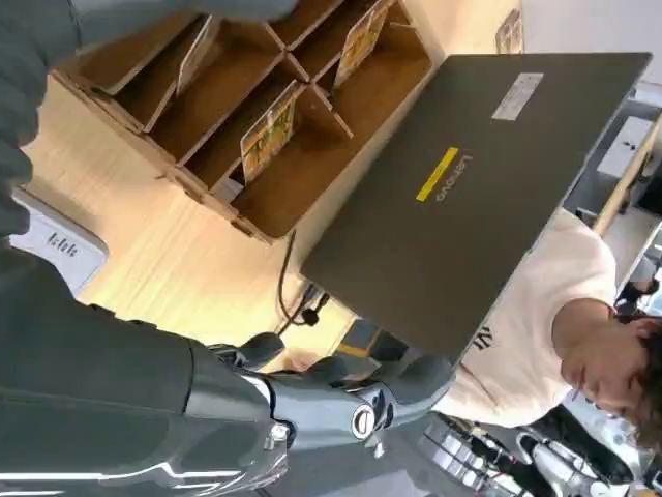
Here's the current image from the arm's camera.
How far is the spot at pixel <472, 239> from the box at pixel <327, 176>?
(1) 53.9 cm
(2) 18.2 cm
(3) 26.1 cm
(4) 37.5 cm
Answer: (2)
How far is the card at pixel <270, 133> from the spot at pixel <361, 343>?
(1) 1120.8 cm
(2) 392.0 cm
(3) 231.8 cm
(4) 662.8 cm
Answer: (3)
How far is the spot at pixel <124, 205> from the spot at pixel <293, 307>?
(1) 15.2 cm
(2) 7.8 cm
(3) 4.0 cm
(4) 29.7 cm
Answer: (4)
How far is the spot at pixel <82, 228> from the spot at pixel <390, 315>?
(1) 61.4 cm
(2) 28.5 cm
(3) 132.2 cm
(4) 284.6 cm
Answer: (2)
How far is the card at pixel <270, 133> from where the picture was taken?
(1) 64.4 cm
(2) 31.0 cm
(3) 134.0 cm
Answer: (2)
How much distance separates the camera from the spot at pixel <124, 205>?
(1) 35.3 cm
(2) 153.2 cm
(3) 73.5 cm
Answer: (1)
